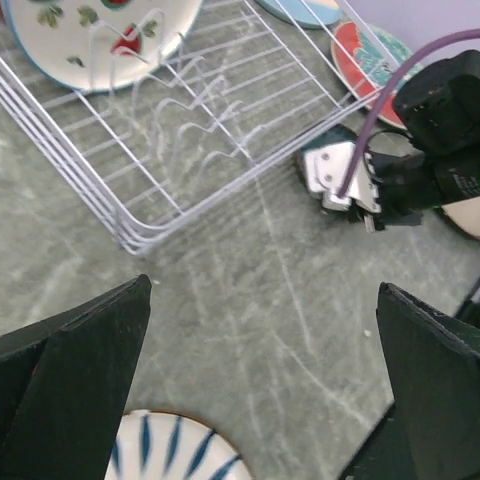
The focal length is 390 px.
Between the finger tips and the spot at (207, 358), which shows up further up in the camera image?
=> the finger tips
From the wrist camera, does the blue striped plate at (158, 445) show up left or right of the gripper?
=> left
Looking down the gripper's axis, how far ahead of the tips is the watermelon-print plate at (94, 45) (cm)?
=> 29.8 cm
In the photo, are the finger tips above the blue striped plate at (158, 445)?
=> yes
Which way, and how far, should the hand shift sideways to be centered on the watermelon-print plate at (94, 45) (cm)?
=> 17.4 cm left
